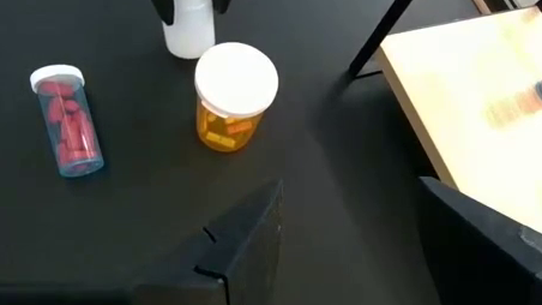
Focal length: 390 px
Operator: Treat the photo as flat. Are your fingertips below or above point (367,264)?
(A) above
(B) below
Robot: A
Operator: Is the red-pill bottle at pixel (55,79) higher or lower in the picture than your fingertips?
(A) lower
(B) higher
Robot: B
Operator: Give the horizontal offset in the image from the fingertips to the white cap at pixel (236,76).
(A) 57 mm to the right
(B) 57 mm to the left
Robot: B
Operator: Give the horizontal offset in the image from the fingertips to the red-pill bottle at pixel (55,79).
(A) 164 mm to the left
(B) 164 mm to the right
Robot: A
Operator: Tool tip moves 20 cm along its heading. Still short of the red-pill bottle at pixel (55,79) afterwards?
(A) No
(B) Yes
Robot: A
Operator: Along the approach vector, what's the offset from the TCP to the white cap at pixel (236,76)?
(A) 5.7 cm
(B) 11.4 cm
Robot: B
